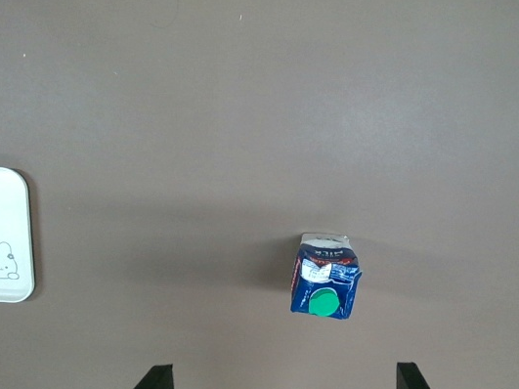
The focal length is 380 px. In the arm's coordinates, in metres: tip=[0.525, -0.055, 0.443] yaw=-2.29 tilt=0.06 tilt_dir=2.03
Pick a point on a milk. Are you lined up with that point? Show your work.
Milk: pixel (326, 287)
Where the gripper would land: (307, 221)
Offset right in the image ≈ 0.025 m
Offset up in the image ≈ -0.046 m
Image right, in the arm's axes = (cos(yaw), sin(yaw)) = (cos(-2.29), sin(-2.29)) = (-0.659, -0.752)
Image up, in the arm's axes = (-sin(yaw), cos(yaw)) = (0.752, -0.659)
Move = offset right × image right + offset up × image up = 0.025 × (-0.659, -0.752) + (-0.046) × (0.752, -0.659) = (-0.051, 0.012) m
Target = tip + move = (0.525, -0.055) + (-0.051, 0.012) = (0.474, -0.043) m
Distance to move = √((-0.051)² + 0.012²) = 0.052 m
Lined up (within 0.02 m)? 0.052 ≥ 0.02, so no
